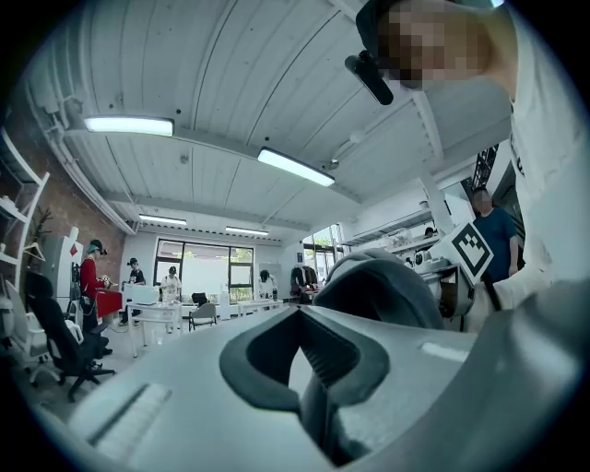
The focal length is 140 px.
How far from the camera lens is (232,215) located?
10.671 ft

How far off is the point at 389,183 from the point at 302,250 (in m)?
4.540

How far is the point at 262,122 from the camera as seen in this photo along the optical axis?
1.390 m

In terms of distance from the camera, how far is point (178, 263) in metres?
3.815

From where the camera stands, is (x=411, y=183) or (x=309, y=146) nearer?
(x=309, y=146)

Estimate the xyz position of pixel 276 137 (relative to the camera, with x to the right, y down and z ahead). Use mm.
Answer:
(-283, -1330, 1626)

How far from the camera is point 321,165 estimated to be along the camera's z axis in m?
2.183

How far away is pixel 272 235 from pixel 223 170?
3532mm

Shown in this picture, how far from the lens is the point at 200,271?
4172 millimetres

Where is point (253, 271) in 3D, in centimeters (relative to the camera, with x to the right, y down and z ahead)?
(-166.7, 132.2, 516.6)

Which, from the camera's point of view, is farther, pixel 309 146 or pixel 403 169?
pixel 403 169

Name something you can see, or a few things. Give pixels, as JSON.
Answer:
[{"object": "grey garment", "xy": [377, 285]}]

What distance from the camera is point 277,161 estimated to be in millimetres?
1602

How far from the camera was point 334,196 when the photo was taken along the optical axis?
3138 millimetres

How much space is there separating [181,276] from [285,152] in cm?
483.2

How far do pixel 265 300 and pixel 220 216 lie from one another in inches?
87.10

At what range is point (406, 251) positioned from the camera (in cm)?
207.9

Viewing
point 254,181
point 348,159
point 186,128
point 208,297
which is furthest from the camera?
point 208,297
